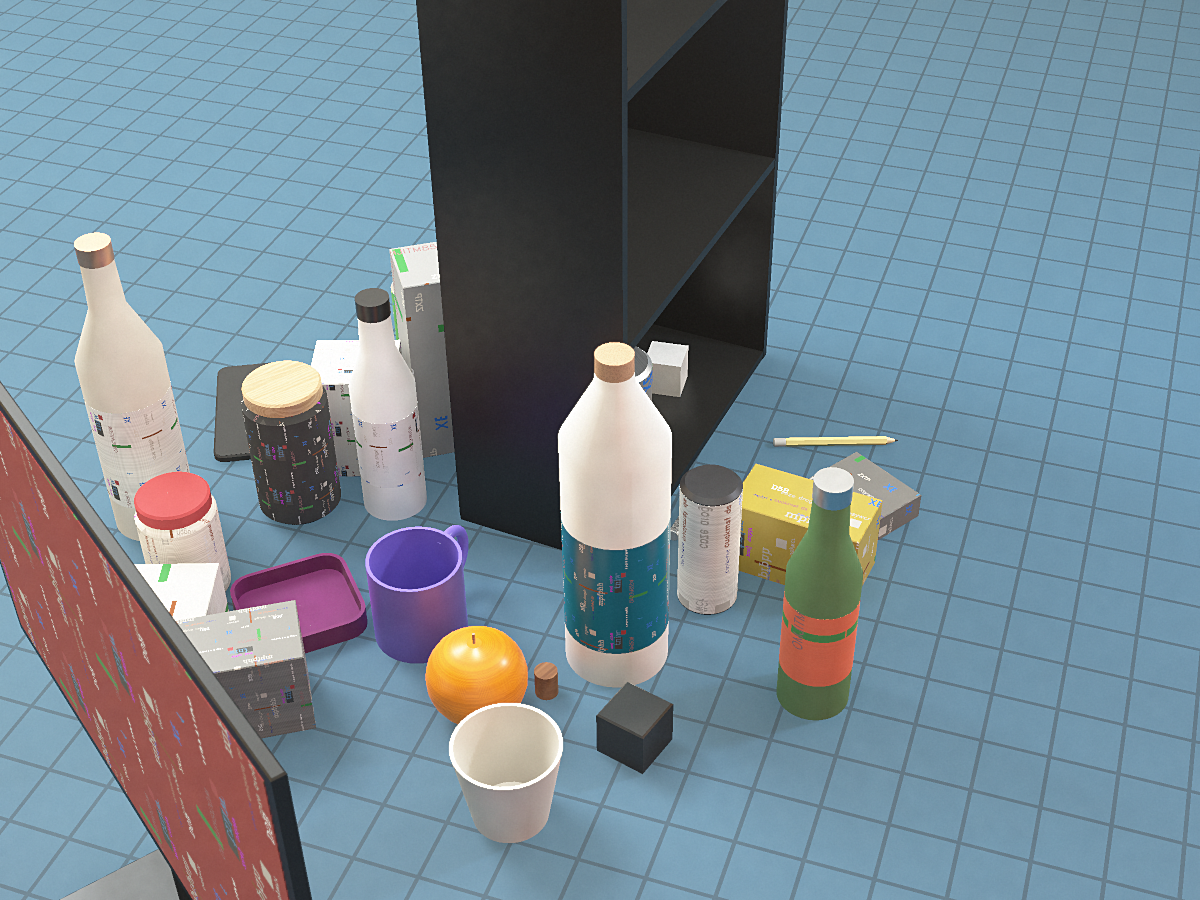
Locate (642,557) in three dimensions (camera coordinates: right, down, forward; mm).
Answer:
(33, 85, 1293)

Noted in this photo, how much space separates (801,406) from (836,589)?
1.470ft

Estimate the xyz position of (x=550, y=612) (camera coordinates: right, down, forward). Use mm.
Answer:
(-44, 143, 1449)

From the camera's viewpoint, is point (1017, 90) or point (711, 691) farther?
point (1017, 90)

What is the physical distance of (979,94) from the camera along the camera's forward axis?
222.1 centimetres

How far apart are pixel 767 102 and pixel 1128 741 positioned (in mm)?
671

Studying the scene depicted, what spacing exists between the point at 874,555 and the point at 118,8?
62.43 inches

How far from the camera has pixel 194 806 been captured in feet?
2.960

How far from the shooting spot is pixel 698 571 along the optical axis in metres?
1.409

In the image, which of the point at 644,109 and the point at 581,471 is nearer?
the point at 581,471

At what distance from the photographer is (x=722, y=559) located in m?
1.400

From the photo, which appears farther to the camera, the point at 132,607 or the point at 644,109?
the point at 644,109

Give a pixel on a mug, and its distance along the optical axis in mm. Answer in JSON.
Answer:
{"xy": [421, 610], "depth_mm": 1364}

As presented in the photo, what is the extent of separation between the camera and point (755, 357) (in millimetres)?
1732

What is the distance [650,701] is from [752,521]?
216 millimetres

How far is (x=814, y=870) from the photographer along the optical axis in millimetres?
1230

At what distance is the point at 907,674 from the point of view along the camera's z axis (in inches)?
54.54

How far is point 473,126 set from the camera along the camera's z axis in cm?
127.3

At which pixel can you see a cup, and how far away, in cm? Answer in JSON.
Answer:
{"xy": [507, 760], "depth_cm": 128.4}
